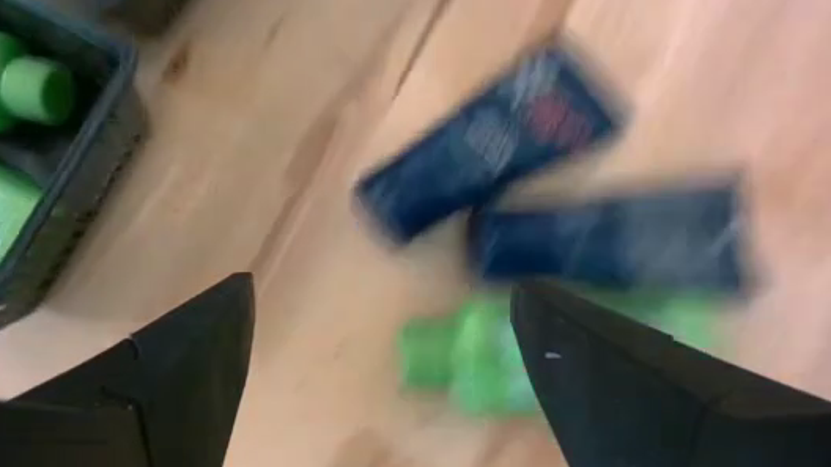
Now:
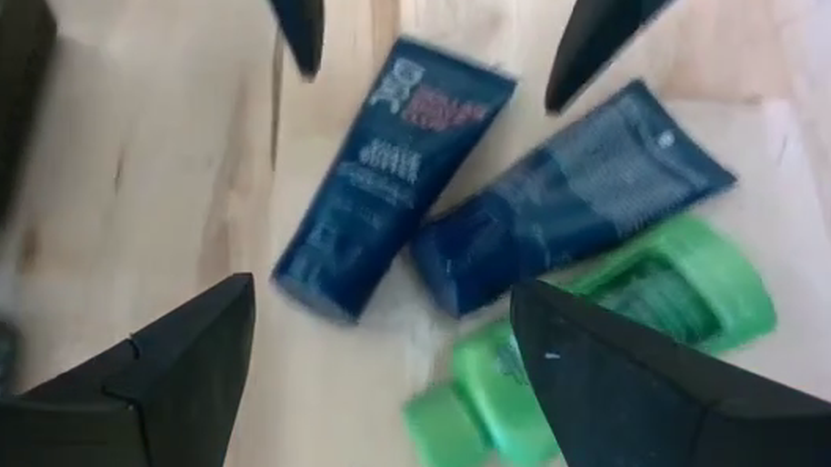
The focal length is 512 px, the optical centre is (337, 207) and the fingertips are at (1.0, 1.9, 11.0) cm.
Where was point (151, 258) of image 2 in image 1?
[267, 118]
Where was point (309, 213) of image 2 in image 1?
[403, 152]
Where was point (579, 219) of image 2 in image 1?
[613, 255]
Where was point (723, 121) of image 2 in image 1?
[794, 236]
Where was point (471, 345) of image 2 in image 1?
[481, 303]
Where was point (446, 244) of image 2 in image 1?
[501, 221]
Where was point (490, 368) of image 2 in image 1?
[484, 329]
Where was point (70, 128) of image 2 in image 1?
out of view
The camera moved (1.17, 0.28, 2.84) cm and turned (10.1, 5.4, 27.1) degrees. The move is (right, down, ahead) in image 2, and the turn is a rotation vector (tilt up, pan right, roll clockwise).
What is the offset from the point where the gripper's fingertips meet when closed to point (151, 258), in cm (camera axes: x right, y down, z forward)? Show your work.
Same point in image 1: (267, 118)
Lens distortion: small
With the camera's turn undone = (267, 118) rotated by (-10.1, -5.4, -27.1) degrees = (207, 258)
Parallax in x = 207 − 151 = 56 px
Pixels from centre = 207 − 337 = -130 px
Depth = (focal length × move right − pixels from centre × move ahead) / parallax = (512 × 1.17 − (-130) × 2.84) / 56 = (599.04 − (-369.2)) / 56 = 968.24 / 56 = 17.3 cm
Right of the camera = (x − centre x) × depth / focal length = (151 − 337) × 17.3 / 512 = -6.3 cm
Down from the camera = (y − centre y) × depth / focal length = (258 − 207) × 17.3 / 512 = 1.7 cm
Offset = (right, down, depth) − fingertips = (-6.3, 1.7, 17.3) − (1.0, 1.9, 11.0) = (-7.3, -0.2, 6.3) cm
Between the fingers? no
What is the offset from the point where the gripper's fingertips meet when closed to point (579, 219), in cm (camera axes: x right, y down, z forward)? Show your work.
Same point in image 1: (613, 255)
Lens distortion: small
With the camera's turn undone = (613, 255) rotated by (-10.1, -5.4, -27.1) degrees = (570, 223)
Parallax in x = 570 − 579 = -9 px, too small to triangulate
Estimated depth ≈ 14.2 cm
Right of the camera = (x − centre x) × depth / focal length = (579 − 337) × 14.2 / 512 = 6.7 cm
Down from the camera = (y − centre y) × depth / focal length = (219 − 207) × 14.2 / 512 = 0.3 cm
Offset = (right, down, depth) − fingertips = (6.7, 0.3, 14.2) − (1.0, 1.9, 11.0) = (5.7, -1.6, 3.2) cm
Between the fingers? no
